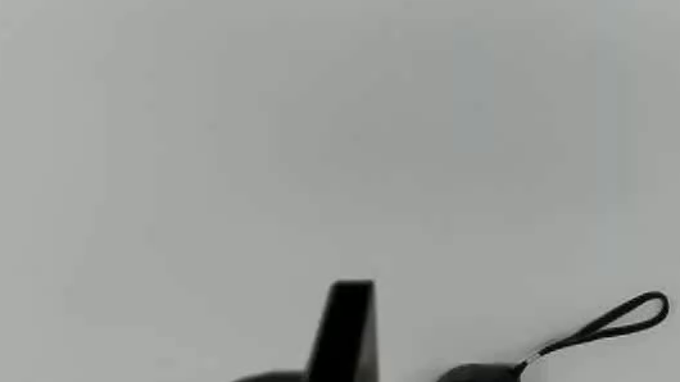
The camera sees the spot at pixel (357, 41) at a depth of 53.0 cm.
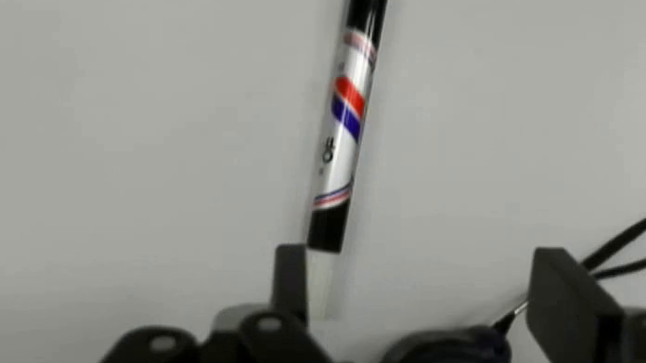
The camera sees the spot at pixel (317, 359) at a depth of 11.1 cm.
